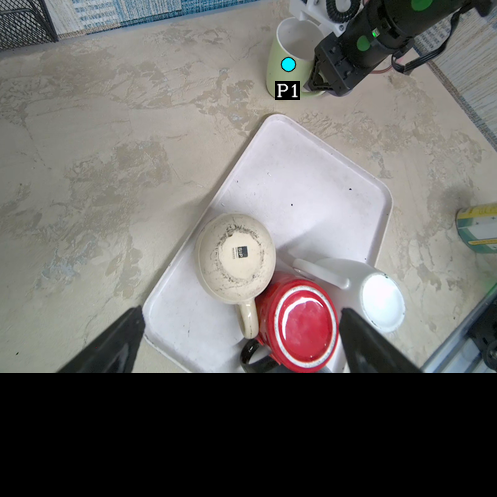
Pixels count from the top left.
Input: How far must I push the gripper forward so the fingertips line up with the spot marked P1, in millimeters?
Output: roughly 305 millimetres
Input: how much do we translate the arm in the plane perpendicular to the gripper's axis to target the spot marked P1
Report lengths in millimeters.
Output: 78 millimetres to the right, 92 millimetres up
